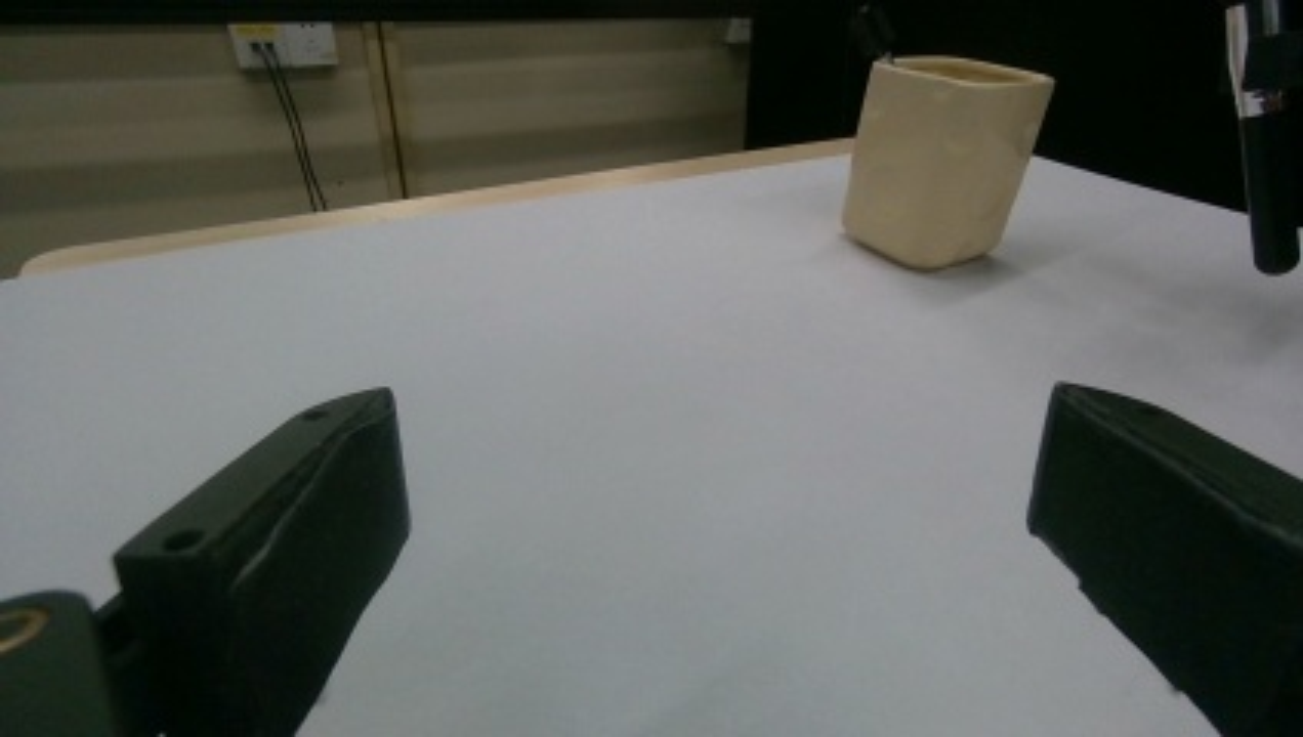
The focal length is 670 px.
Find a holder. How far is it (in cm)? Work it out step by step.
Pixel: (941, 158)
Opposite edges: (856, 140), (1020, 181)
Span in pixels = sqrt((1020 - 856)^2 + (181 - 140)^2) = 169 px
Physical span: about 9.7 cm
Depth = focal length * physical span / span in pixels = 670 * 9.7 / 169 = 38.5 cm
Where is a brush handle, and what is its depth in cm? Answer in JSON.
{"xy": [1267, 152], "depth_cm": 30.6}
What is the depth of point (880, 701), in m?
0.174
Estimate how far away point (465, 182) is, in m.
1.544
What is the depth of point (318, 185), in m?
1.356
